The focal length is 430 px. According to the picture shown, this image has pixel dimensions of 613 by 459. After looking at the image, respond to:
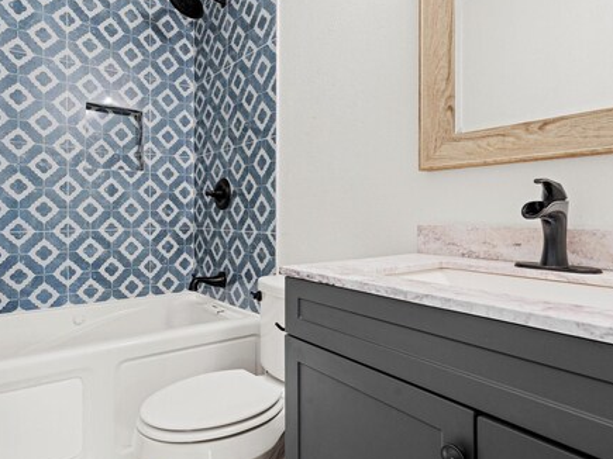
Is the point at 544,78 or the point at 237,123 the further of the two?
the point at 237,123

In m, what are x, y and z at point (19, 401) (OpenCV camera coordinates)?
(-1.04, 0.62, 1.46)

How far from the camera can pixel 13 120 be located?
2.03 metres

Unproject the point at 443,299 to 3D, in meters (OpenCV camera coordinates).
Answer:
(0.22, 0.11, 0.73)

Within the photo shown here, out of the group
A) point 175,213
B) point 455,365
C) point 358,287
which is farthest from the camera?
point 175,213

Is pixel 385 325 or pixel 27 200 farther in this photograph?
pixel 27 200

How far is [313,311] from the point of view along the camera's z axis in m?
1.00

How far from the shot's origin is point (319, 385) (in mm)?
988

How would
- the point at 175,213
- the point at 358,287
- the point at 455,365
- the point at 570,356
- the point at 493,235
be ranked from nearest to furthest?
the point at 570,356 → the point at 455,365 → the point at 358,287 → the point at 493,235 → the point at 175,213

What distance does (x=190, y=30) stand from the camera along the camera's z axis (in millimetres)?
2668

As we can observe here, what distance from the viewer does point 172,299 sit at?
8.50 feet

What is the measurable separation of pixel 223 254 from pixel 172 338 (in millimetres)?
715

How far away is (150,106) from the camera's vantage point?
2506 millimetres

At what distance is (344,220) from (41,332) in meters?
1.67

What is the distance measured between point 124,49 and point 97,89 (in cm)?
30

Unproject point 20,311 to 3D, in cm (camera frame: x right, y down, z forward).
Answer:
(-148, 43, 208)

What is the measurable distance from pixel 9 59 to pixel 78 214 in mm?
856

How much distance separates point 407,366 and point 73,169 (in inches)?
83.8

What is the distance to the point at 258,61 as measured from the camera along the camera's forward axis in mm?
2156

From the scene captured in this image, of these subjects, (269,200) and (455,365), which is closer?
(455,365)

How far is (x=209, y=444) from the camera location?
47.6 inches

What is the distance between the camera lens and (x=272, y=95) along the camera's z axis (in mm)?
2063

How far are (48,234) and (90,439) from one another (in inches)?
43.4
